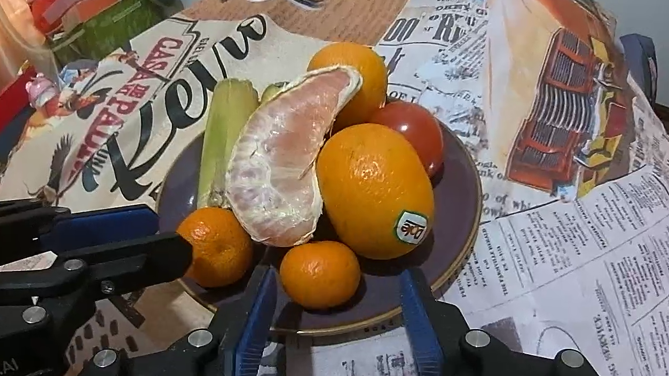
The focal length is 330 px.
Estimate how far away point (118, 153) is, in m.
0.25
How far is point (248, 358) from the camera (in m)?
0.07
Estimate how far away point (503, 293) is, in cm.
14.8
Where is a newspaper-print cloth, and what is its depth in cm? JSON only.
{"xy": [613, 248], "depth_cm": 14.4}
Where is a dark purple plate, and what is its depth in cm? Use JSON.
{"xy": [458, 184], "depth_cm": 18.4}
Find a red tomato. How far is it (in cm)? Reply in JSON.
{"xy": [415, 130], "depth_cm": 17.5}
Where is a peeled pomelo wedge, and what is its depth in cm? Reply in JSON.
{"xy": [282, 162], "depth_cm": 14.5}
